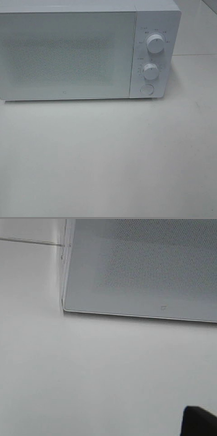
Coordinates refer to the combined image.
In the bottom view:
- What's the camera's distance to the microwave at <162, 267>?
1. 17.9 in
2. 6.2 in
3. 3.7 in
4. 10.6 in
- 1. 17.9 in
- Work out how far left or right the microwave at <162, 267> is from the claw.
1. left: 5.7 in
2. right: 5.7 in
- 2. right: 5.7 in
